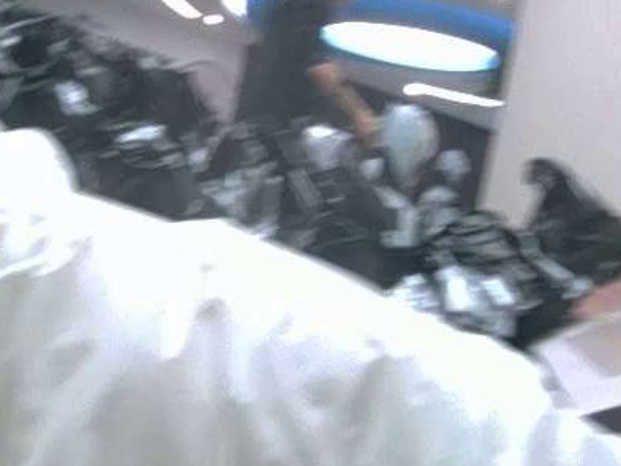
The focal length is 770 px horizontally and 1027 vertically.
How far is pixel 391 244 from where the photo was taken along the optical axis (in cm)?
122.3

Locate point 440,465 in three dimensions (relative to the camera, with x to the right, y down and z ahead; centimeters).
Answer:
(9.5, 13.1, 58.1)

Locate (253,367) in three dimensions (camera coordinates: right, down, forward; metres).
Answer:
(-0.046, 0.079, 0.594)

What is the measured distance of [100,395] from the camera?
1.768ft

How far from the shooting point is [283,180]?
1.284m

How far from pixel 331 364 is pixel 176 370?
12.5 centimetres

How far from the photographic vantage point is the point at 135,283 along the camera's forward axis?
60.2cm

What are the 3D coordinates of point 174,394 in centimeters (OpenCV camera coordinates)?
(-10.3, 9.0, 55.9)

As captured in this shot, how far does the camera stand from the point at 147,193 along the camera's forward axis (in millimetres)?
1024

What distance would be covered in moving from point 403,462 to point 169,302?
20.3cm

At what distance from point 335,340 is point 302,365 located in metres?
0.035

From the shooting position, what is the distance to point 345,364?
24.09 inches

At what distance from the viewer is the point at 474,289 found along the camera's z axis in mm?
1153

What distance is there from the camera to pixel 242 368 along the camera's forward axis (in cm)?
59.2

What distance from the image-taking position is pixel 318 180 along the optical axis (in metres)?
1.272

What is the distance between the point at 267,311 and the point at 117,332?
126 mm
